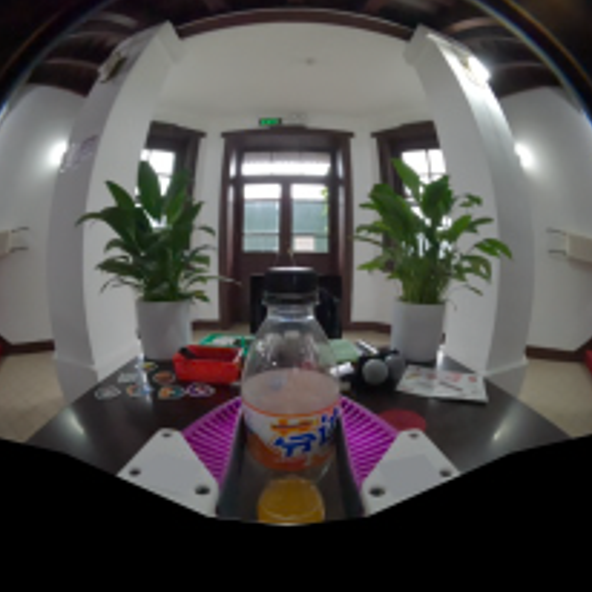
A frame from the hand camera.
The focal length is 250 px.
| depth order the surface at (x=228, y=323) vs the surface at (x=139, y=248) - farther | surface at (x=228, y=323) |
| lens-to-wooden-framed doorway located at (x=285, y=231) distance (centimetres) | 370 |
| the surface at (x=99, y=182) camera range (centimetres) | 93 |
